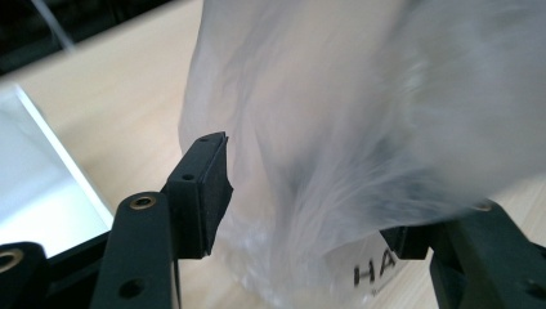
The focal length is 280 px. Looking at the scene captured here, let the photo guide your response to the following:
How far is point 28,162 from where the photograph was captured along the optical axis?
23.7 centimetres

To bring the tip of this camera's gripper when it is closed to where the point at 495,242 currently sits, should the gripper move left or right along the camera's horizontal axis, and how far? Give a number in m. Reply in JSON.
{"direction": "right", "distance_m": 0.038}

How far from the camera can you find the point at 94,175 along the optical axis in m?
0.271

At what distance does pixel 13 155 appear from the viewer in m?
0.226

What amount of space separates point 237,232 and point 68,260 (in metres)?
0.152

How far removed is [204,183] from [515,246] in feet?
0.240

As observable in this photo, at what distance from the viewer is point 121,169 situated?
27.3 centimetres

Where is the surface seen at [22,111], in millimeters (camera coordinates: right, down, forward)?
(-192, -33, 212)

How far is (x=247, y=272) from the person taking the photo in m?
0.205

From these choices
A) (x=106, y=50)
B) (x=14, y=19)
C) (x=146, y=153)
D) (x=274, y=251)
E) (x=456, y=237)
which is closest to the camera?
(x=456, y=237)

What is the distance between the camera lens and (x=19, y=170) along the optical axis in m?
0.235

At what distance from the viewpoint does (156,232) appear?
63 millimetres

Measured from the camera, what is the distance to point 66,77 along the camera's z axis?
0.368 metres

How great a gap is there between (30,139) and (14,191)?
5.4 cm

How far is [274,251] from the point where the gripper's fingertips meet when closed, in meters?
0.106

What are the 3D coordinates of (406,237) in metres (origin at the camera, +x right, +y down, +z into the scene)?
(0.037, 0.023, 0.078)

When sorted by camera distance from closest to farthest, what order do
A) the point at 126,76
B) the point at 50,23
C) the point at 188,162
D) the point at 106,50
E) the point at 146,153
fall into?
the point at 188,162, the point at 146,153, the point at 126,76, the point at 106,50, the point at 50,23

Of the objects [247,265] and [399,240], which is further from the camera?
[247,265]

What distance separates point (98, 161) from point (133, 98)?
92 mm

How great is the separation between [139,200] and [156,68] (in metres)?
0.337

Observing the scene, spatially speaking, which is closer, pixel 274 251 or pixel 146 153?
pixel 274 251

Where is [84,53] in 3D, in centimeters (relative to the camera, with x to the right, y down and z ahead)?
(-27.1, -14.6, 39.8)

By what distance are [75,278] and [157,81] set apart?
12.75 inches

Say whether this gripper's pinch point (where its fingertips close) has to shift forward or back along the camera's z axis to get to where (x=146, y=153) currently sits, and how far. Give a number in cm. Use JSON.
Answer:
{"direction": "forward", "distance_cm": 17.0}

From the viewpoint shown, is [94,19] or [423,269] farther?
[94,19]

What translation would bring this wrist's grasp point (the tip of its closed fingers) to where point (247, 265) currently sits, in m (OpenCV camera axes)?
(-0.029, 0.080, 0.095)

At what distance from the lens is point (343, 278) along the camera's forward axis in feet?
0.626
